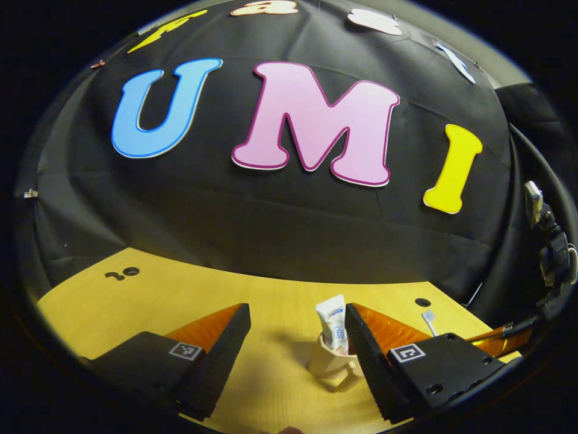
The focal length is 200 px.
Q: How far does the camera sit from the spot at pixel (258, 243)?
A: 0.50m
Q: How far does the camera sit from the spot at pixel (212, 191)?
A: 0.44m
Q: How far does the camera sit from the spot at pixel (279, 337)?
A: 0.30m
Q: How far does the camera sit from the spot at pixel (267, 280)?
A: 0.53m
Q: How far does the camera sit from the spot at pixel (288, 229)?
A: 0.48m
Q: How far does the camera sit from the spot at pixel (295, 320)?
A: 0.37m
